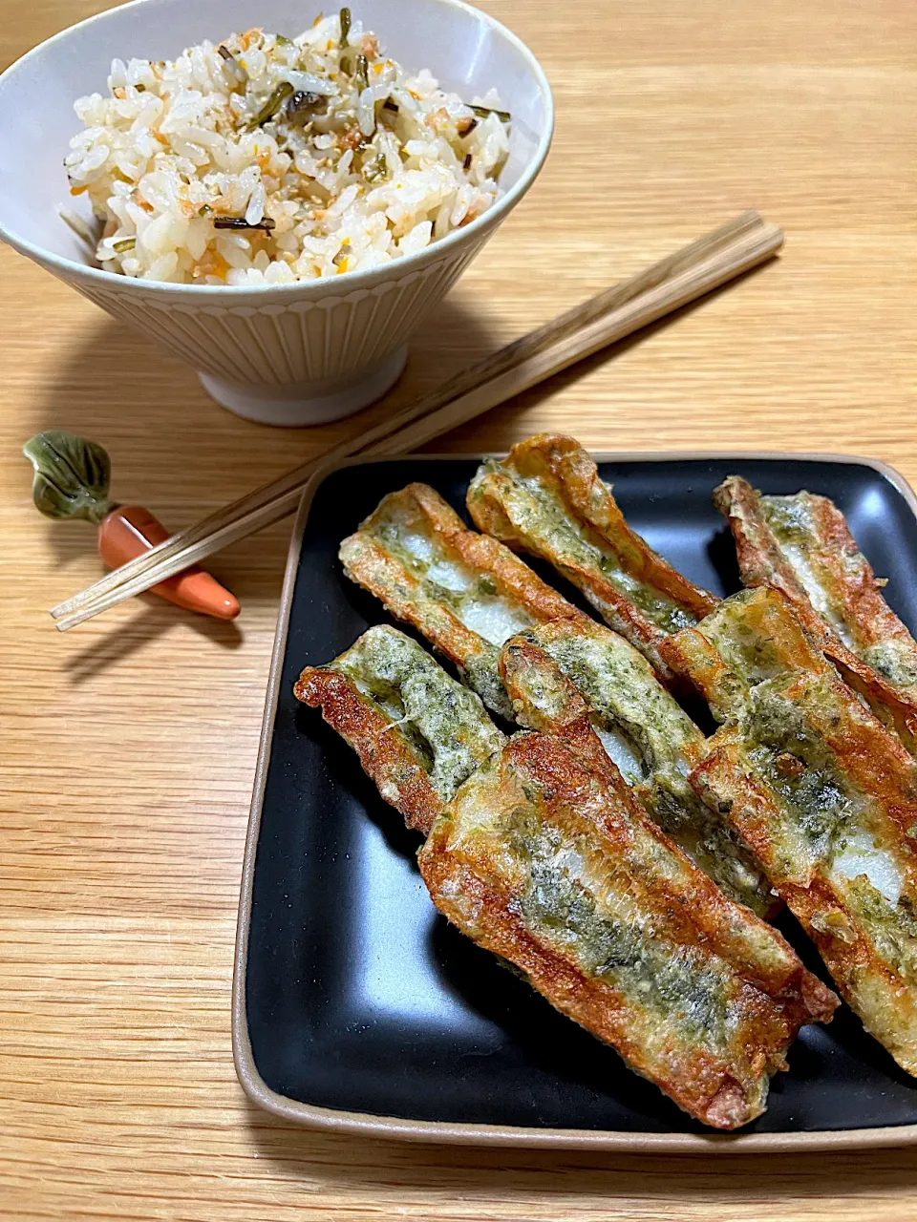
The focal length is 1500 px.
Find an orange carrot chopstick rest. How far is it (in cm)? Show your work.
Pixel: (117, 524)
Edge pixels: (27, 441), (235, 618)
Apparent size = sqrt((235 - 27)^2 + (618 - 441)^2) = 273 px
Actual size: about 5.9 cm
Depth = focal length * actual size / apparent size = 1500 * 5.9 / 273 = 32.4 cm
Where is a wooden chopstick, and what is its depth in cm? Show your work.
Pixel: (458, 398)
Edge pixels: (56, 619), (776, 227)
Apparent size = sqrt((776 - 56)^2 + (619 - 227)^2) = 820 px
Actual size: about 19.5 cm
Depth = focal length * actual size / apparent size = 1500 * 19.5 / 820 = 35.7 cm
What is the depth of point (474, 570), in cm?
30.7
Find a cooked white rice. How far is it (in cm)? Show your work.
Pixel: (280, 160)
Edge pixels: (68, 171), (504, 145)
Apparent size = sqrt((504 - 68)^2 + (171 - 145)^2) = 437 px
Actual size: about 9.3 cm
Depth = focal length * actual size / apparent size = 1500 * 9.3 / 437 = 31.9 cm
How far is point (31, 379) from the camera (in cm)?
37.3
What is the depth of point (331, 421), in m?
0.357
